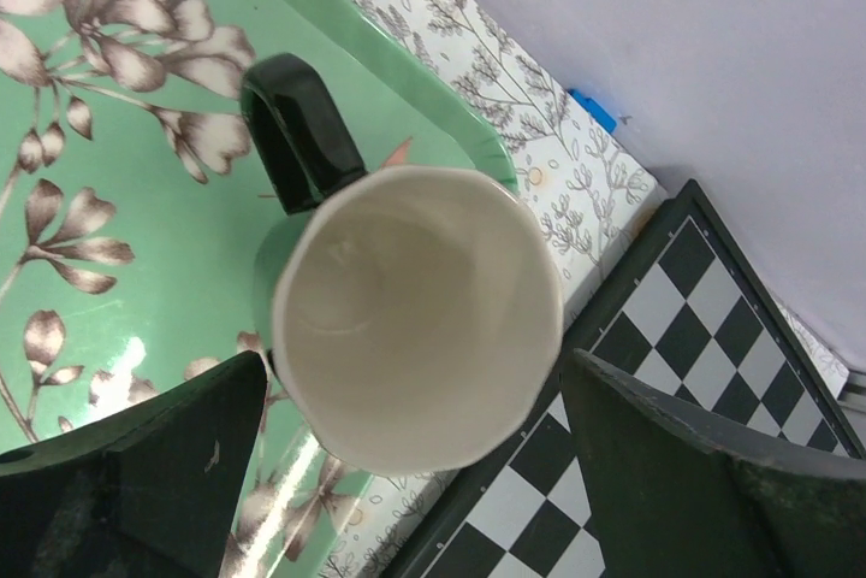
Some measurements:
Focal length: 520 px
[request] So is the green floral tray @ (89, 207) left of the fingers, or right of them?
[reply] left
[request] Along the approach axis only, how far from the fingertips to the green floral tray (cm)? Roughly is fine. Digits only.
[reply] 7
